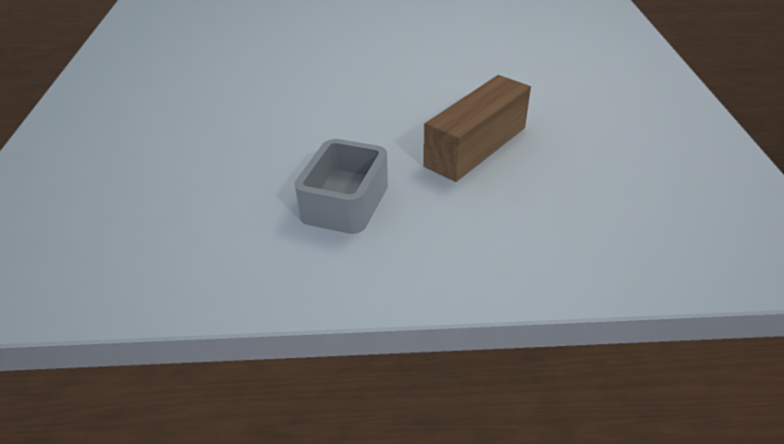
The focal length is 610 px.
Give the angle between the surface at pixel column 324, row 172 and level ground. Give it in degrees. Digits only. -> 90
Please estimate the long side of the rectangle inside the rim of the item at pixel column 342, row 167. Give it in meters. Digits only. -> 0.066
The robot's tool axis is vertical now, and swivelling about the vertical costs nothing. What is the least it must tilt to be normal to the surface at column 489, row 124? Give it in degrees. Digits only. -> 90
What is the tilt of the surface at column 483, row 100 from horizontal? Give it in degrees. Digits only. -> 0
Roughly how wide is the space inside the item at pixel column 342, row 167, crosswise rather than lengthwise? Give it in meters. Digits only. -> 0.047
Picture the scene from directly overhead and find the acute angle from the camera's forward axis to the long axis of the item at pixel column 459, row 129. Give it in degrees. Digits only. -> 42
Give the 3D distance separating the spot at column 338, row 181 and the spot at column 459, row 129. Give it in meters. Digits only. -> 0.118
